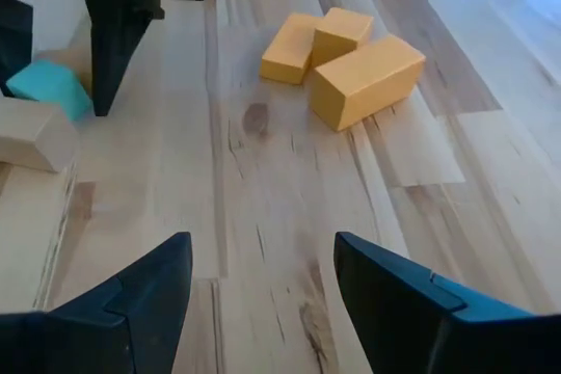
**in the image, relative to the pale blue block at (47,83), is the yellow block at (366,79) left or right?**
right

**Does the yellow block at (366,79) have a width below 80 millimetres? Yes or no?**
yes

